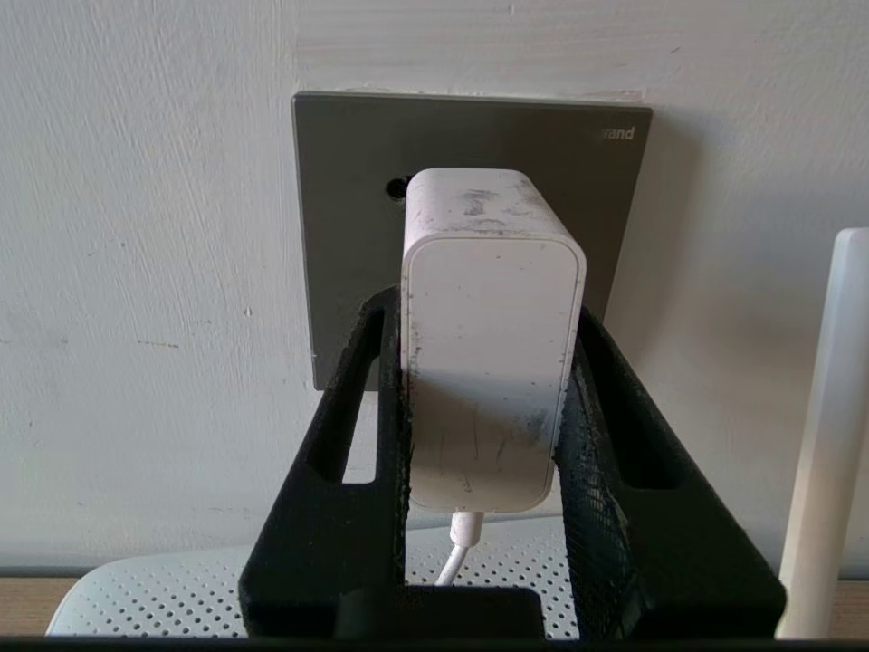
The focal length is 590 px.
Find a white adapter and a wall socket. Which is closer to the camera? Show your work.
White adapter: pixel (490, 336), depth ≈ 9.8 cm
Wall socket: pixel (352, 180), depth ≈ 15.4 cm
Depths: 9.8 < 15.4
Closer: white adapter
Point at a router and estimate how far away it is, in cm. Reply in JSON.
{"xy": [144, 601], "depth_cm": 19.9}
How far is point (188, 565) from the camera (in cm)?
21.2
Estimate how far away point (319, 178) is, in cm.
15.3
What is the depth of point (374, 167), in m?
0.15
